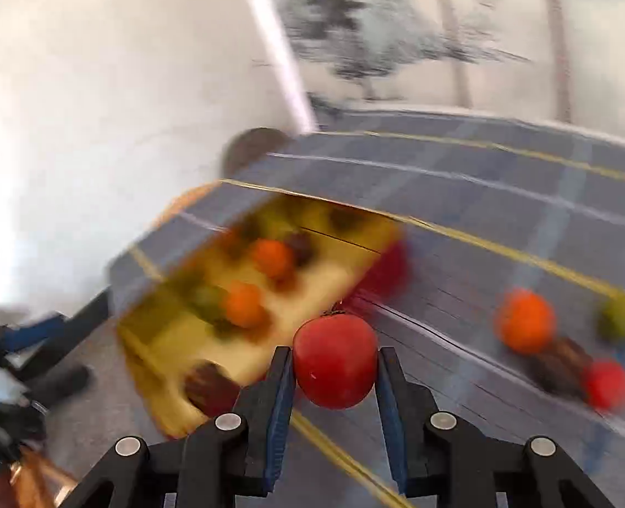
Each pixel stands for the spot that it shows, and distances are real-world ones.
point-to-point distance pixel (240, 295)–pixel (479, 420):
210 mm
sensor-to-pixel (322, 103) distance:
1724 mm
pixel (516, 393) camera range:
169 mm
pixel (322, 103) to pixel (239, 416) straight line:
1861 mm
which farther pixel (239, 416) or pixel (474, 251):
pixel (474, 251)
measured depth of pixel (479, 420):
165 mm
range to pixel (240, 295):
286 mm
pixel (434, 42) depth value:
1008 mm
